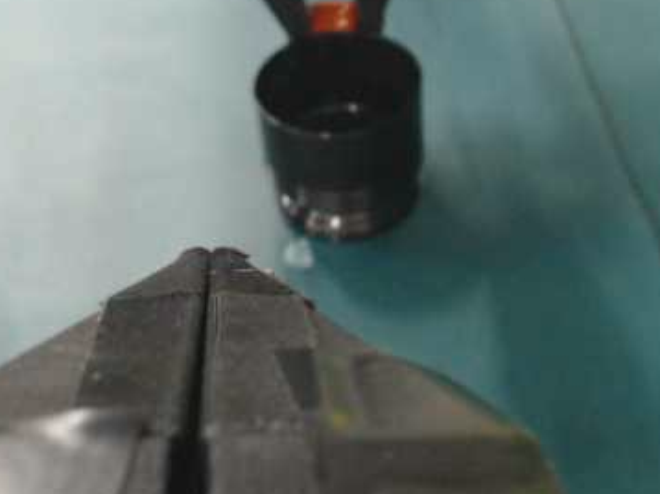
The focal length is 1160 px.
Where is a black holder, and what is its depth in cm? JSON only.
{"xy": [338, 94], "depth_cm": 50.8}
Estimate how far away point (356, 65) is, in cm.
49.5
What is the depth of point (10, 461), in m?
0.064
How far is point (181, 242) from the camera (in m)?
0.519
